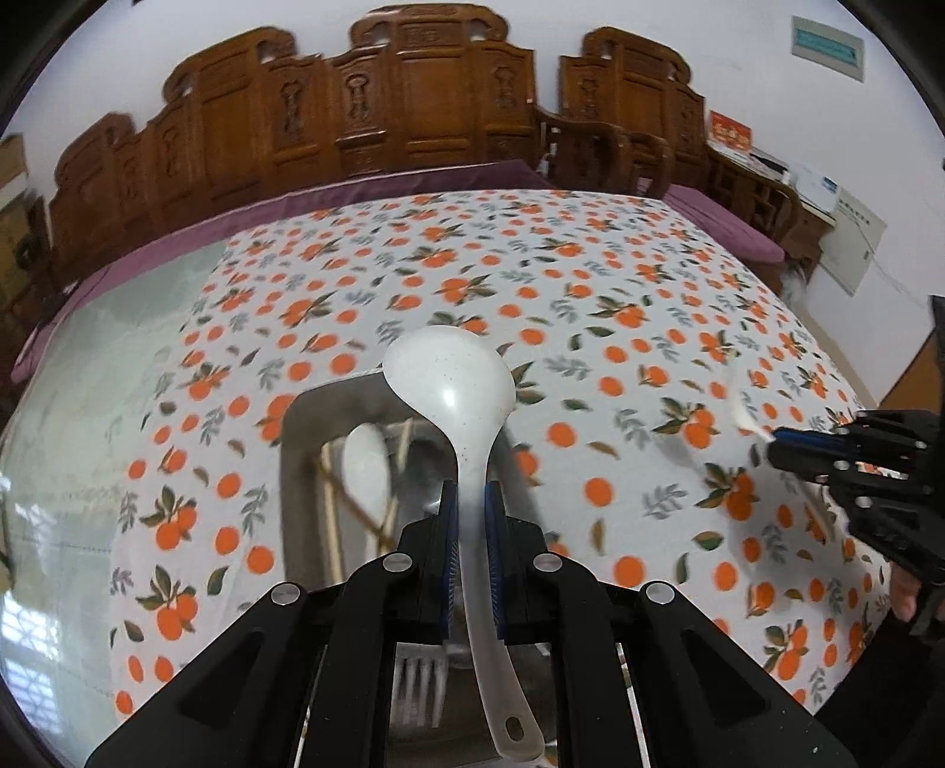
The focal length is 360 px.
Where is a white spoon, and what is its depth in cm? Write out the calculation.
Location: (365, 468)
Edges: (363, 423), (368, 514)
Apparent size = √((368 − 363)² + (514 − 423)²) = 91 px
Actual size ≈ 5.6 cm
Depth = focal length × actual size / apparent size = 360 × 5.6 / 91 = 22.2 cm
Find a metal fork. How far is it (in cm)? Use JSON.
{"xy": [424, 662], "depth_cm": 15.4}
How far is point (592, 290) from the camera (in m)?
0.365
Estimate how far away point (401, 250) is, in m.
0.410
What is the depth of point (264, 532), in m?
0.196
